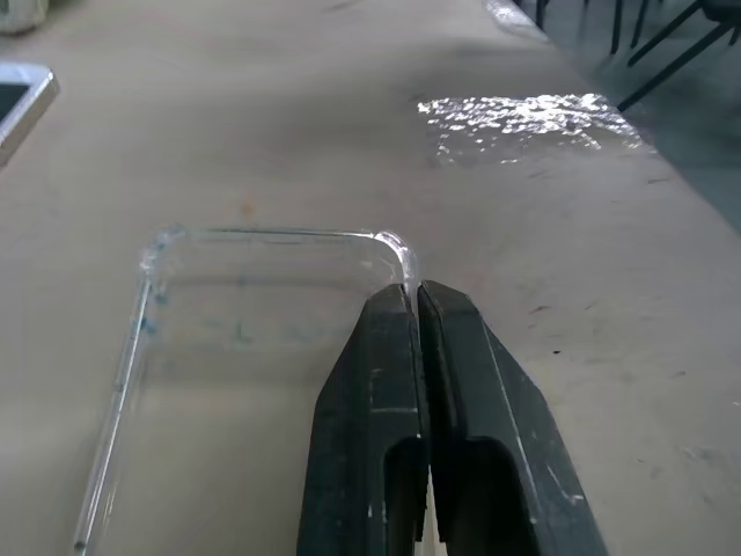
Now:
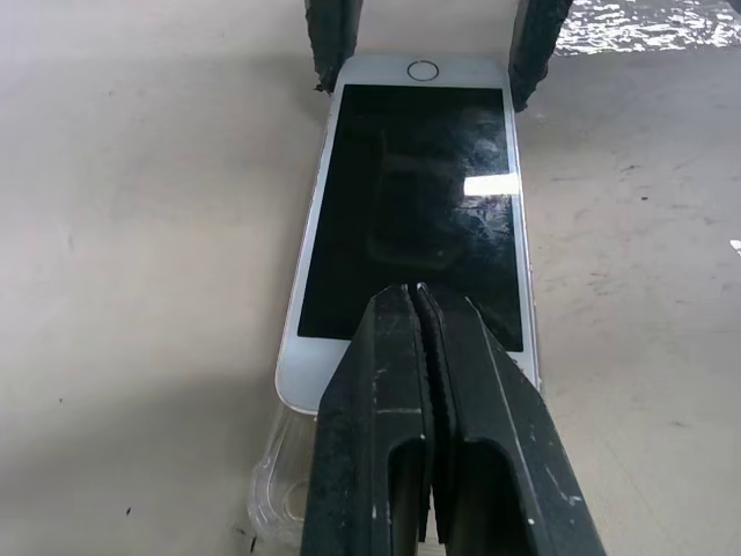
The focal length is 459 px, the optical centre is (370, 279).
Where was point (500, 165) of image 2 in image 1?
hidden
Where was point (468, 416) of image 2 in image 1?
on the gripper
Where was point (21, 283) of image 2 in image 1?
out of view
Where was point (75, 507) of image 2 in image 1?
out of view
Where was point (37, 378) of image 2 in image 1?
out of view
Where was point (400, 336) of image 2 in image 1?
on the gripper
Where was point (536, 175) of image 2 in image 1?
hidden
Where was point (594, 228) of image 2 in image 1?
hidden
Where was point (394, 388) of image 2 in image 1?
on the gripper
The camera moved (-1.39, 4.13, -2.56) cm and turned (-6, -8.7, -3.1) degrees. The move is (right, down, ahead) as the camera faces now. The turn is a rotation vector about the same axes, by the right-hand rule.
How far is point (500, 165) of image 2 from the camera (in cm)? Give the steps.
In image 1: hidden, so can't triangulate
Estimated depth ≈ 12.6 cm
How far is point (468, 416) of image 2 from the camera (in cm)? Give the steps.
In image 1: it moves with the camera, so can't triangulate
Estimated depth ≈ 5.9 cm
